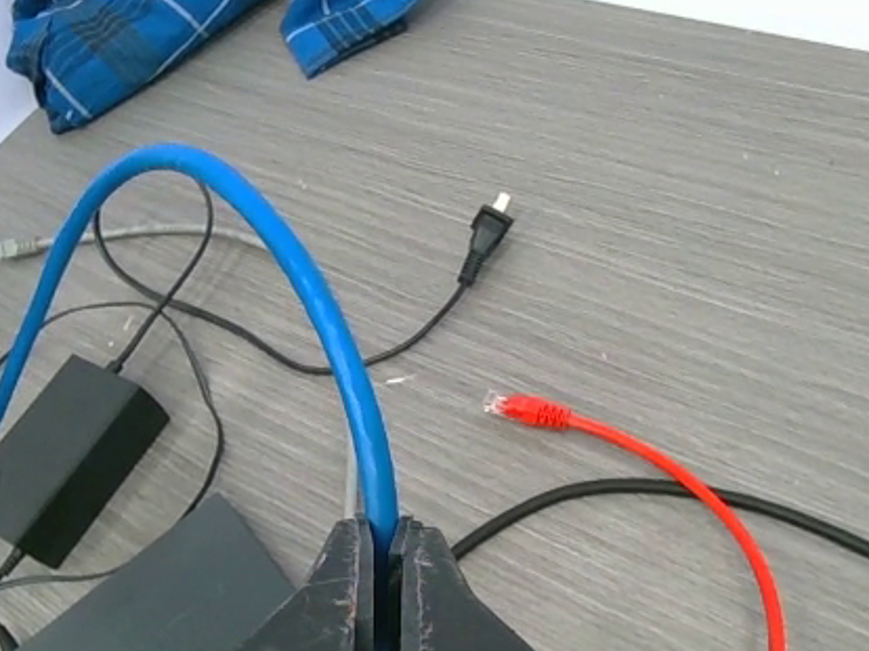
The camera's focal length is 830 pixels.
Question: Quick one: is the black adapter brick under 12 centimetres wide? (yes/no)
Answer: yes

Question: What does the black adapter brick measure lengthwise, in cm?
Answer: 10.3 centimetres

Question: Tell me how far into the scene the black adapter brick sits, measured from the camera. I need it in cm.
Answer: 43.2 centimetres

